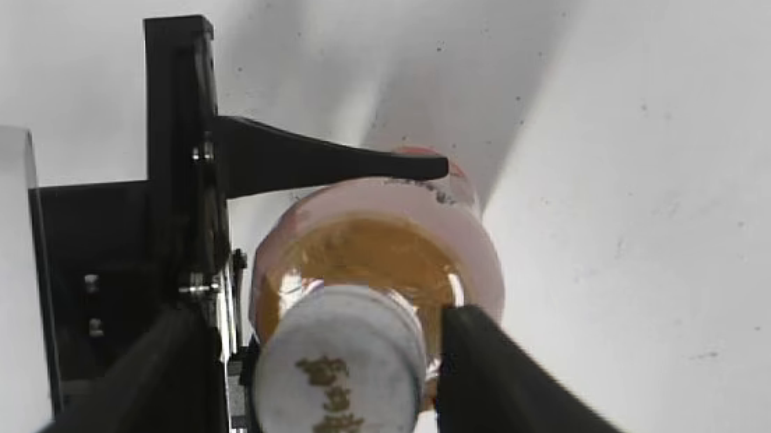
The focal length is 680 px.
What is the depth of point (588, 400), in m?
0.33
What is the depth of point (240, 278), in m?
0.23
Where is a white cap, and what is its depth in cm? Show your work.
Location: (338, 382)
Edge pixels: (260, 355), (419, 408)
Apparent span = sqrt((419 - 260)^2 + (408 - 355)^2) = 168 px
Real span: about 2.6 cm
Depth = focal length * real span / apparent span = 680 * 2.6 / 168 = 10.5 cm
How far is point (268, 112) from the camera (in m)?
0.33
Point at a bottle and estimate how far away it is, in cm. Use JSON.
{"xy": [359, 268], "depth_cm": 14.1}
